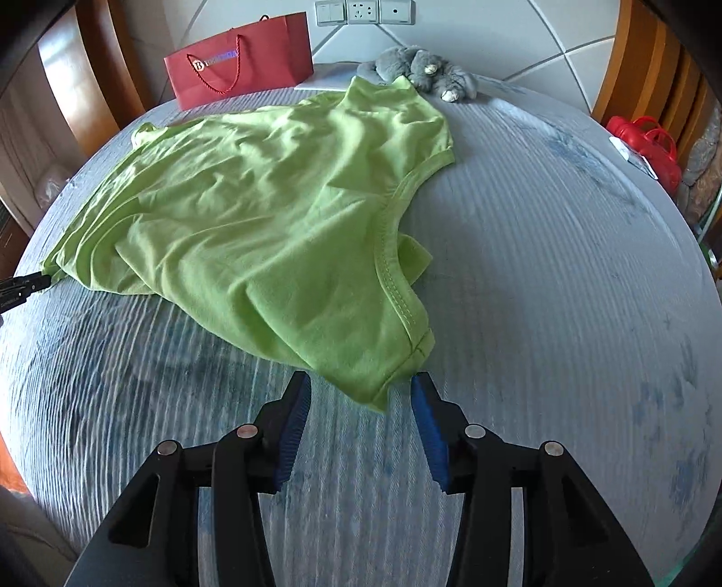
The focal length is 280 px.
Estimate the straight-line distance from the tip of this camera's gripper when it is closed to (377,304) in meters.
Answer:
0.040

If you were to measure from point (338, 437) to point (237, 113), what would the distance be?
0.421m

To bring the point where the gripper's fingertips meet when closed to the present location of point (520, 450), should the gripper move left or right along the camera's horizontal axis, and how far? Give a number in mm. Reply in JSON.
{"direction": "right", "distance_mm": 50}

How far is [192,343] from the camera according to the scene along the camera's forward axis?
0.157 metres

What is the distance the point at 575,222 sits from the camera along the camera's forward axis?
192mm

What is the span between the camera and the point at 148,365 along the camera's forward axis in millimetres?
150

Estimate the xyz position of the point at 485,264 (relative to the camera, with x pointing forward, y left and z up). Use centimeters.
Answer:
(17.3, -8.6, 2.8)

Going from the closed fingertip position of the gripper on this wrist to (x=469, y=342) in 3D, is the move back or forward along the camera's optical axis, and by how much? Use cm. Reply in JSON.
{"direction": "forward", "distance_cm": 2.1}

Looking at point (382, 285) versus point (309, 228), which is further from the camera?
point (309, 228)

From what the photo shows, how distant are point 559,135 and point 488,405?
39.5cm

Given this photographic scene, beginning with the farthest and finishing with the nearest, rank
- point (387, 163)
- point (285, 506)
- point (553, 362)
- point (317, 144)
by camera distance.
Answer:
point (317, 144), point (387, 163), point (553, 362), point (285, 506)

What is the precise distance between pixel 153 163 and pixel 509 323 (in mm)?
467

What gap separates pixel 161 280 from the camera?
160 millimetres

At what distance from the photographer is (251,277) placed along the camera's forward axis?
141 mm

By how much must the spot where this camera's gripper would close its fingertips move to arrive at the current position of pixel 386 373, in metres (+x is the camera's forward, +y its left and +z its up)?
(-0.001, -0.012, 0.005)

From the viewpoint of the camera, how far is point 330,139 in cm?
24.7

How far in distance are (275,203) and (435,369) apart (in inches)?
6.69

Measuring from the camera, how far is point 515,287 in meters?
0.164

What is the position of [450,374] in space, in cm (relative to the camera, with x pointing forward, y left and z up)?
(14.2, -5.0, -3.7)

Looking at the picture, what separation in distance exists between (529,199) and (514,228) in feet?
0.165

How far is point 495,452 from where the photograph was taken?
6.6 centimetres

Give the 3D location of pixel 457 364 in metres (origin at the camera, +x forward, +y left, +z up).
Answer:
(0.145, -0.054, -0.032)

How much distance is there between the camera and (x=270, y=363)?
150mm

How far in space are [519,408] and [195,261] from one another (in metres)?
0.216

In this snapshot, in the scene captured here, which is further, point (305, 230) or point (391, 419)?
point (305, 230)

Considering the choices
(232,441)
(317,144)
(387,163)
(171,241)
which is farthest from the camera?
(317,144)

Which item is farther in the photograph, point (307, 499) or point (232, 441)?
point (307, 499)
